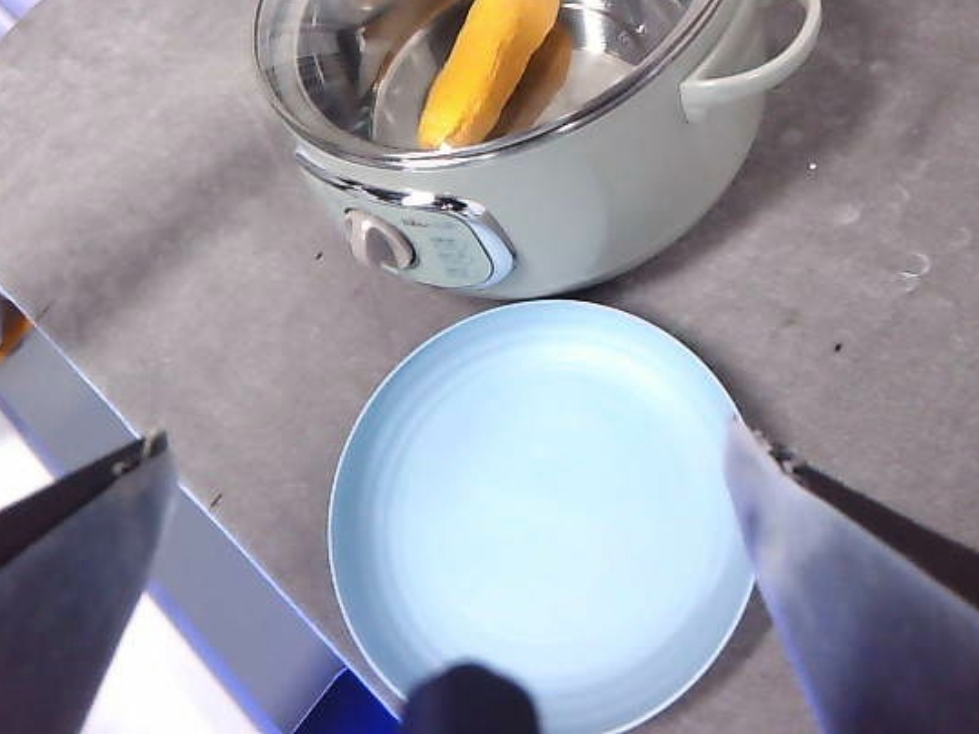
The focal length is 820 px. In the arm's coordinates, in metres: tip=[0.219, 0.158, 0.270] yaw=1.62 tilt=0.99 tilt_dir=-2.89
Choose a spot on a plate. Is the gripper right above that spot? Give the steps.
Plate: at (542, 505)
Going straight down, the gripper lands at: (626, 690)
Error right in the picture: about -0.031 m
Error up in the picture: about 0.081 m
Picture right, in the arm's axes = (cos(yaw), sin(yaw)) = (cos(1.62), sin(1.62)) = (-0.049, 0.999)
Picture up, in the arm's axes = (-sin(yaw), cos(yaw)) = (-0.999, -0.049)
Move = error right * picture right + error up * picture up = -0.031 * (-0.049, 0.999) + 0.081 * (-0.999, -0.049) = (-0.079, -0.035) m
New position = tip + move = (0.219, 0.158) + (-0.079, -0.035) = (0.140, 0.123) m
Length of the move = sqrt((-0.079)^2 + (-0.035)^2) = 0.086 m
Lined up (within 0.02 m)? 0.086 >= 0.02, so no
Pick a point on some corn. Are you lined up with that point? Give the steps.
Corn: at (491, 53)
Going straight down, the gripper lands at: (626, 690)
Error right in the picture: about -0.027 m
Error up in the picture: about 0.285 m
Picture right, in the arm's axes = (cos(yaw), sin(yaw)) = (cos(1.62), sin(1.62)) = (-0.049, 0.999)
Picture up, in the arm's axes = (-sin(yaw), cos(yaw)) = (-0.999, -0.049)
Move = error right * picture right + error up * picture up = -0.027 * (-0.049, 0.999) + 0.285 * (-0.999, -0.049) = (-0.283, -0.041) m
New position = tip + move = (0.219, 0.158) + (-0.283, -0.041) = (-0.064, 0.117) m
Length of the move = sqrt((-0.283)^2 + (-0.041)^2) = 0.286 m
Lined up (within 0.02 m)? 0.286 >= 0.02, so no
